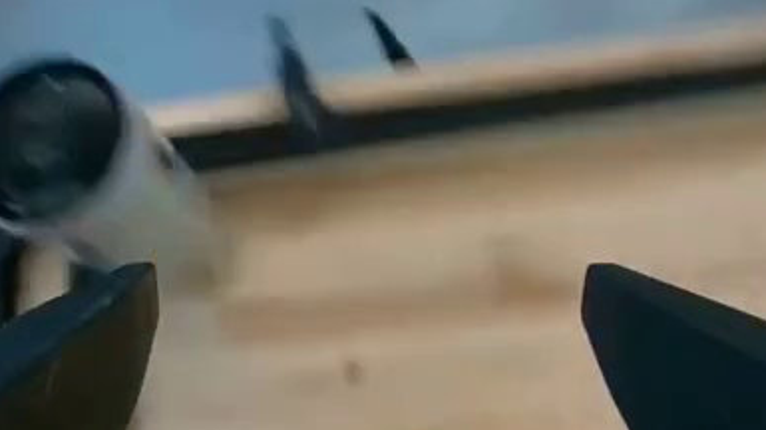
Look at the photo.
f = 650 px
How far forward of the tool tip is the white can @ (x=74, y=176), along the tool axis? 8 centimetres
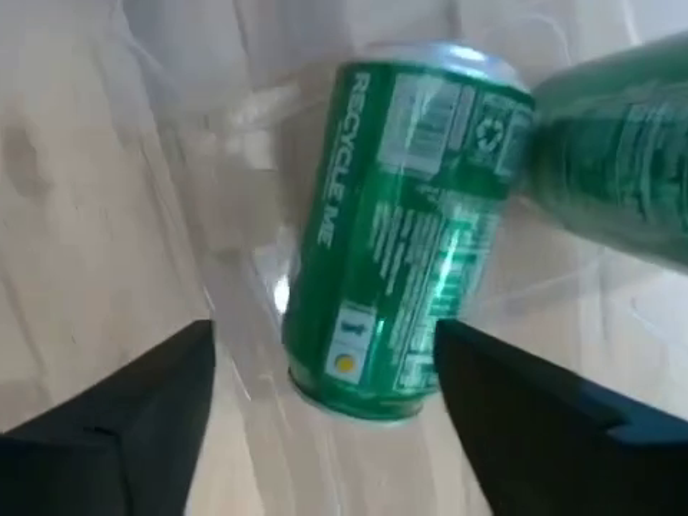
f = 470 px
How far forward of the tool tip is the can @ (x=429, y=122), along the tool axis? 4 centimetres
